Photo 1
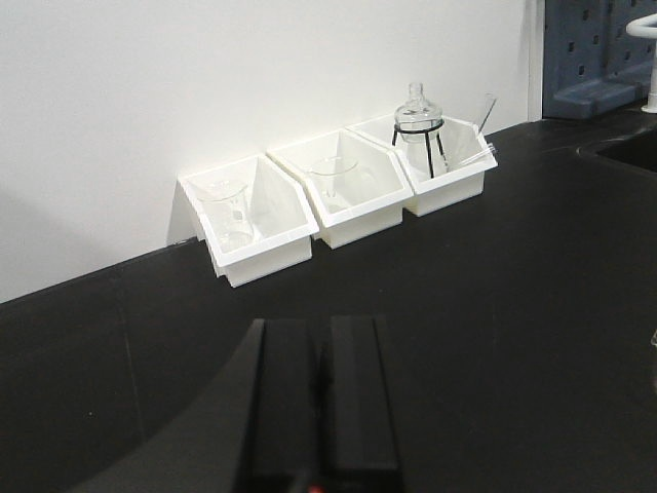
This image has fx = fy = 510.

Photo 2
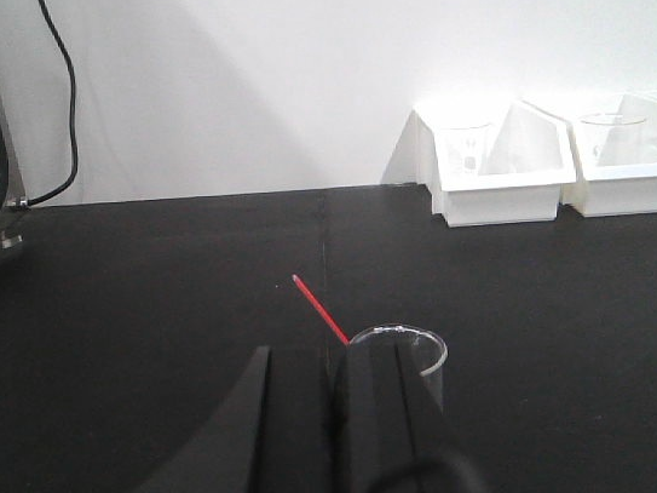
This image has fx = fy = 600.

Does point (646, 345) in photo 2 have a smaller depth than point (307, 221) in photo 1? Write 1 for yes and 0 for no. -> 1
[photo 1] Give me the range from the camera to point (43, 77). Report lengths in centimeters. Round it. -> Roughly 72 cm.
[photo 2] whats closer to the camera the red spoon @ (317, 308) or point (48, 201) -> The red spoon @ (317, 308).
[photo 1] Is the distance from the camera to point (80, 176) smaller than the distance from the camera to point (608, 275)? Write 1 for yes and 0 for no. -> 0
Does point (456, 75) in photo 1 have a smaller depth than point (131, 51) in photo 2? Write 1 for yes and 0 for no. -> 0
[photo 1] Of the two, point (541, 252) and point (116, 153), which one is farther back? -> Point (116, 153).
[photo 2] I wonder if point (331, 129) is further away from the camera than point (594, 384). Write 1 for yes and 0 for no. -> 1
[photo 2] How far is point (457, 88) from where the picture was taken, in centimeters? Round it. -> Roughly 86 cm.
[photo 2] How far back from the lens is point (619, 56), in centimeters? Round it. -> Roughly 85 cm.
